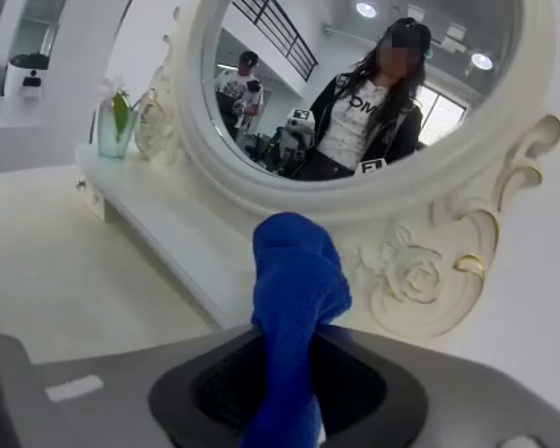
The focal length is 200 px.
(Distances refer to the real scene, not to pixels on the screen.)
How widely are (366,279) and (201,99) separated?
356mm

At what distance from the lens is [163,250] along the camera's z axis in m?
0.21

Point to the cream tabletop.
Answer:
(41, 272)

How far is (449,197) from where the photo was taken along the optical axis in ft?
0.50

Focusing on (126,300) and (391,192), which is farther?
(126,300)

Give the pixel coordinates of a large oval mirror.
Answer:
(358, 46)

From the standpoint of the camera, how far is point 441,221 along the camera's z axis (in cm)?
16.3

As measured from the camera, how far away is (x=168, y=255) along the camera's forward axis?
8.16 inches

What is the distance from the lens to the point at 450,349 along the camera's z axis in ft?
0.56

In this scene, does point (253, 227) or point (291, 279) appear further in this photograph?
point (253, 227)

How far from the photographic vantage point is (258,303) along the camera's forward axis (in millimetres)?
99

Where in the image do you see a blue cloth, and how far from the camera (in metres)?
(291,286), 0.097 metres

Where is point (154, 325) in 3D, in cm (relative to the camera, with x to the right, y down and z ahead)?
(-15.8, 12.6, 21.3)

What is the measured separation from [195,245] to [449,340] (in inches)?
13.11

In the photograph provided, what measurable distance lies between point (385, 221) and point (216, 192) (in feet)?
0.77

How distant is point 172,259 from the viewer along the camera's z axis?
20.5cm

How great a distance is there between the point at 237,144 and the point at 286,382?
0.940 ft

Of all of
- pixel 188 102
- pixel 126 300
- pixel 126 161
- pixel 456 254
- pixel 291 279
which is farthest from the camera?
pixel 126 161

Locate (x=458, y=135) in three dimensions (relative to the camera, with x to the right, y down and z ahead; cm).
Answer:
(16.3, -8.3, 13.6)

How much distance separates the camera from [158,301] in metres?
0.24
